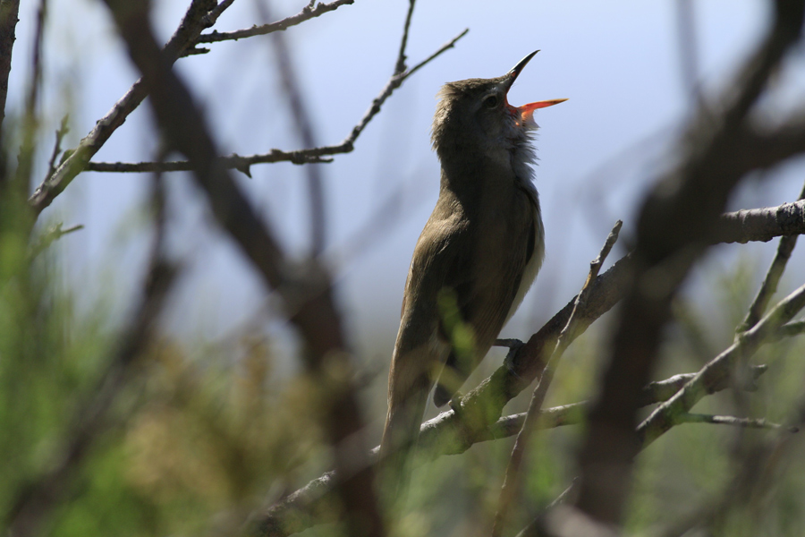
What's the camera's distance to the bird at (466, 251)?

408 millimetres

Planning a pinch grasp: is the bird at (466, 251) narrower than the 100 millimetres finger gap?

Yep

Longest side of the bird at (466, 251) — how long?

175 millimetres

